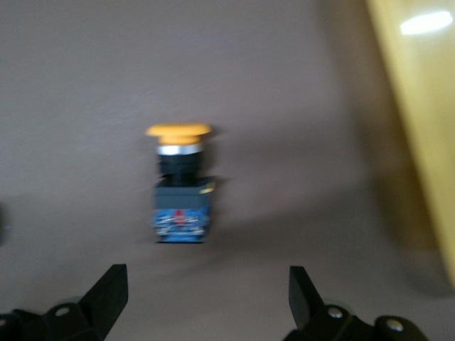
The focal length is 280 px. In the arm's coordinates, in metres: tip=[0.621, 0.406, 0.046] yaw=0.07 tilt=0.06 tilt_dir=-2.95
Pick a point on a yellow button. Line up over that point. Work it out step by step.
Yellow button: at (175, 134)
Spot straight below the gripper: (218, 240)
Gap right in the picture ~ -0.024 m
Gap up in the picture ~ 0.082 m
Picture right, in the arm's axes = (cos(yaw), sin(yaw)) = (cos(0.07), sin(0.07)) = (0.998, 0.070)
Picture up, in the arm's axes = (-sin(yaw), cos(yaw)) = (-0.070, 0.998)
Move = gap right * picture right + gap up * picture up = -0.024 * (0.998, 0.070) + 0.082 * (-0.070, 0.998) = (-0.030, 0.080) m
Target = tip + move = (0.621, 0.406) + (-0.030, 0.080) = (0.591, 0.486) m
Distance to move = sqrt((-0.030)**2 + 0.080**2) = 0.085 m
Lined up to begin with (within 0.02 m)? 0.085 >= 0.02, so no
